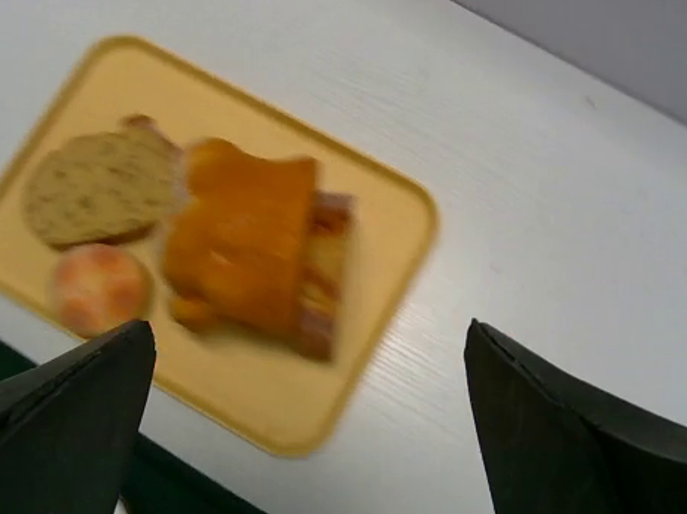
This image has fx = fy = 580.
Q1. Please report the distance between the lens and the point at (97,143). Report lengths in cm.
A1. about 42.3 cm

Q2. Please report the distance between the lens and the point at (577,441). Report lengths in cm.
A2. about 8.4 cm

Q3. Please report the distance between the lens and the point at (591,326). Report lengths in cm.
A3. about 42.6 cm

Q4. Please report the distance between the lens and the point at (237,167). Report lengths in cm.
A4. about 34.3 cm

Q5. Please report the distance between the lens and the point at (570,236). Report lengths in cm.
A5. about 44.0 cm

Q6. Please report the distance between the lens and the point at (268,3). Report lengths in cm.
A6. about 47.6 cm

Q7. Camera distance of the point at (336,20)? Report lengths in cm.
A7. about 47.4 cm

